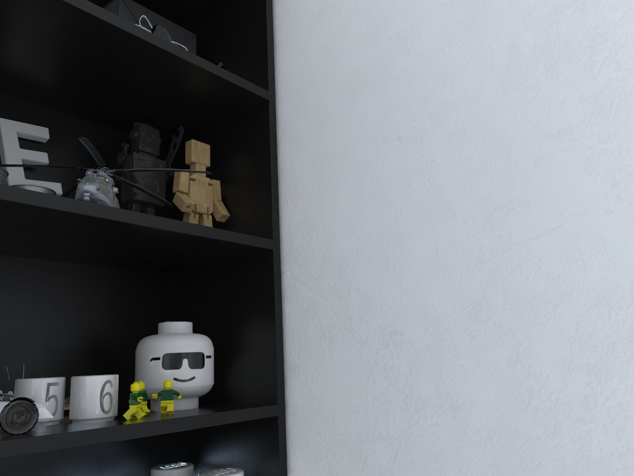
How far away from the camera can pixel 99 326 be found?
1.10 metres

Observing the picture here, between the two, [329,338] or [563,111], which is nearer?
[563,111]

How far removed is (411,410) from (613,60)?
1.87 feet

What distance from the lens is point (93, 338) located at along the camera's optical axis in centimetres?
108

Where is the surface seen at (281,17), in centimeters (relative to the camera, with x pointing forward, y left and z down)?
(115, 7, -47)

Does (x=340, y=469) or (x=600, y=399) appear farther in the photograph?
(x=340, y=469)

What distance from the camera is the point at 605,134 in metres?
0.72

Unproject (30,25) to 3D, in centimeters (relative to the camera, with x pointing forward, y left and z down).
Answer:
(83, 43, -33)

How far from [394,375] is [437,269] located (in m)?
0.18

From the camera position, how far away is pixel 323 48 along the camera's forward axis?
106 cm

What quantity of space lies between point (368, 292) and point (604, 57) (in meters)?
0.48

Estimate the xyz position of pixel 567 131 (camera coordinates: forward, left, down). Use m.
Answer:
(0.75, -0.34, -0.15)

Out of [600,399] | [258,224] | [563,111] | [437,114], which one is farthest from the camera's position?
[258,224]

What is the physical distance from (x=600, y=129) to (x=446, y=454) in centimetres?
50

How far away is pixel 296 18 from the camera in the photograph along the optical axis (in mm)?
1122

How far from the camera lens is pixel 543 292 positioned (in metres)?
0.74

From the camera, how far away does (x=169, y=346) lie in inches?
37.3

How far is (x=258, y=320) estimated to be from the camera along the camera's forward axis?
3.41 feet

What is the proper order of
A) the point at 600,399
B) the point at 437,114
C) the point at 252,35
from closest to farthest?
1. the point at 600,399
2. the point at 437,114
3. the point at 252,35

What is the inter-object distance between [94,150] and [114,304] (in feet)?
1.37

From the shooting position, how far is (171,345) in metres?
0.95

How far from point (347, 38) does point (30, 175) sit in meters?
0.65

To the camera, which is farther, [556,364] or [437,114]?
[437,114]
